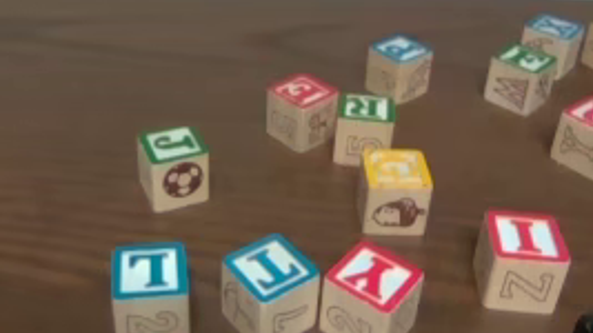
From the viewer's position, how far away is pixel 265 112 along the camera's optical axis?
447 millimetres

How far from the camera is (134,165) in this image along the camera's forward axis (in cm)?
39.8

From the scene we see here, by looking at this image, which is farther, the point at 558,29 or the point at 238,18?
the point at 238,18

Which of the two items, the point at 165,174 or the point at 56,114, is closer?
the point at 165,174

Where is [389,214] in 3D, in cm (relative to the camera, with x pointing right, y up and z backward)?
(4.3, -2.2, -35.6)

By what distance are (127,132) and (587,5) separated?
0.395 m

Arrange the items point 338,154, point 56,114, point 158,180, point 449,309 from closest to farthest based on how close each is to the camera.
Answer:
point 449,309 < point 158,180 < point 338,154 < point 56,114

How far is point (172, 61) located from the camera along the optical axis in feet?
1.624

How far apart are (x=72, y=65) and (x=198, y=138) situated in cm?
16.5

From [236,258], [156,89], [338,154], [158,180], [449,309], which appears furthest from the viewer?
[156,89]

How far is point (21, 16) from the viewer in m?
0.541

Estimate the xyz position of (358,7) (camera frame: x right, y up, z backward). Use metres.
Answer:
(0.048, 0.128, -0.581)

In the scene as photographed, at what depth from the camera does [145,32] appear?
0.528 meters

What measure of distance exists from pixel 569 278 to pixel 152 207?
20.0 cm

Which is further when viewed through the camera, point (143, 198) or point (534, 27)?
point (534, 27)

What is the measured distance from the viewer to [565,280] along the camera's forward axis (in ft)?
1.144

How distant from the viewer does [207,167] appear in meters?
0.365

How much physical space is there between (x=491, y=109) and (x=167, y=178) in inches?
8.57

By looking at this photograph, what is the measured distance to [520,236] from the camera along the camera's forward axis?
32.5 cm

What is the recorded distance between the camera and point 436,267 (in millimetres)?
350

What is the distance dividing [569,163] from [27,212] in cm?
29.3

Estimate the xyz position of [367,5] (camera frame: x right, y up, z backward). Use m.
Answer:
(0.056, 0.131, -0.586)

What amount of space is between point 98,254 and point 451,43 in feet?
1.030
